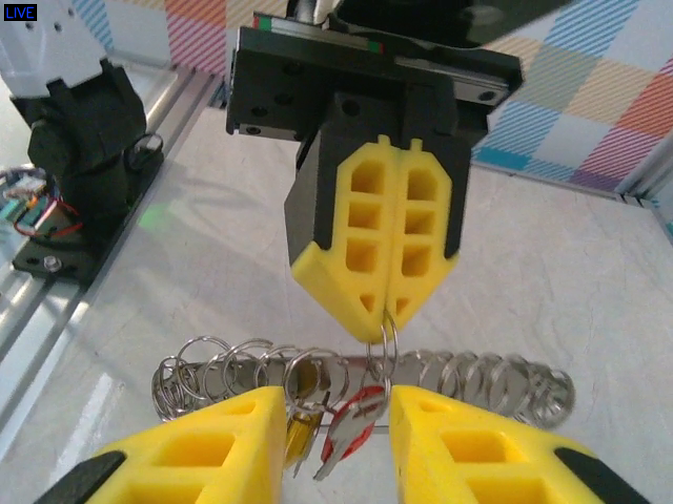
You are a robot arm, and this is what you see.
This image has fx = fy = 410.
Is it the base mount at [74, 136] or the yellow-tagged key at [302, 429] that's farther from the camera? base mount
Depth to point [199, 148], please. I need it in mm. 528
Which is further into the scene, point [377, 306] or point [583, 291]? point [583, 291]
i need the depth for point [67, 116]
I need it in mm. 311
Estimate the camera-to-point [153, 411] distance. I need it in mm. 320
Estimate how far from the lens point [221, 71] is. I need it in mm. 642
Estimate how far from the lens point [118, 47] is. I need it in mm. 620
